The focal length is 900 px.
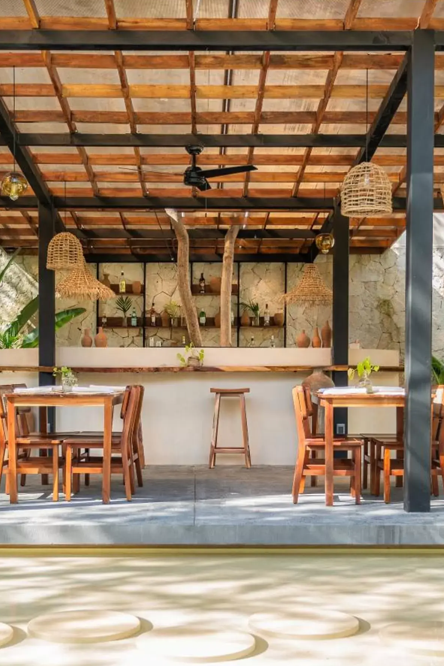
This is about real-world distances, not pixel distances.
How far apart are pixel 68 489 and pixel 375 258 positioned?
8866 mm

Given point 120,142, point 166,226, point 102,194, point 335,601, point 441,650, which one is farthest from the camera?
point 166,226

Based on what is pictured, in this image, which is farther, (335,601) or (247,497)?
(247,497)

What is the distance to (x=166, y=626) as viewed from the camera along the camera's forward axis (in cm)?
408

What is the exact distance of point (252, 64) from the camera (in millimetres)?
7463

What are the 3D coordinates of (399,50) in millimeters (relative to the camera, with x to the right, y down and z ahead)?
(1296, -2062, 6698)

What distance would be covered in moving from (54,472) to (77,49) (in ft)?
10.5

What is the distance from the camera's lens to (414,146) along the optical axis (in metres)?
6.47

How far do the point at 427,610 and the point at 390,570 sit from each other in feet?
3.28

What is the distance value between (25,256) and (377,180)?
8453mm

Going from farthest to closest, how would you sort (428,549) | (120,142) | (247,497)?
(120,142) → (247,497) → (428,549)

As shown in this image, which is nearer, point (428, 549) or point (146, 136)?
point (428, 549)

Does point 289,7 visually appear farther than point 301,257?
No

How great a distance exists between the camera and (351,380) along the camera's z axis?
34.5 feet

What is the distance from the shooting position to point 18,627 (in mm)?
4063

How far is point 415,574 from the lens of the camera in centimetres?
533

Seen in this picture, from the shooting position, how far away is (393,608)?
14.7ft

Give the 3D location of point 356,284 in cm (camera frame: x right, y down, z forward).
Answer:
(219, -78, 1470)

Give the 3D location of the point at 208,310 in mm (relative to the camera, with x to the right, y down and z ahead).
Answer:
(-220, -368, 15218)

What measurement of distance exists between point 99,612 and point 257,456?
623 centimetres

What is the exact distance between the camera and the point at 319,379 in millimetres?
8718

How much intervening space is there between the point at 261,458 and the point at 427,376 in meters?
4.19

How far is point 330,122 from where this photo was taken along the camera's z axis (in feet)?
29.0
